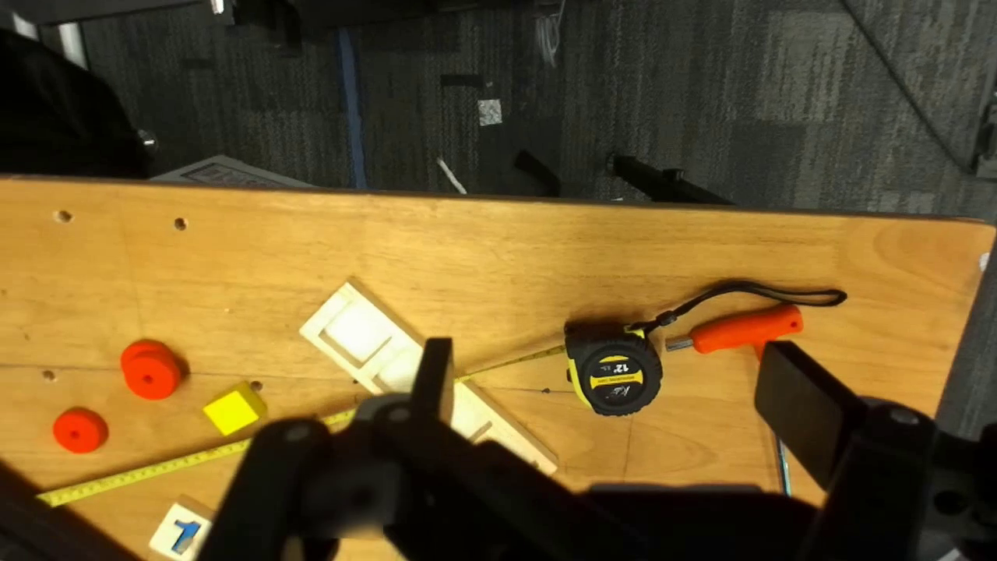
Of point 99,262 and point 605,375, point 99,262 is lower.
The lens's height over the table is 383 millimetres.
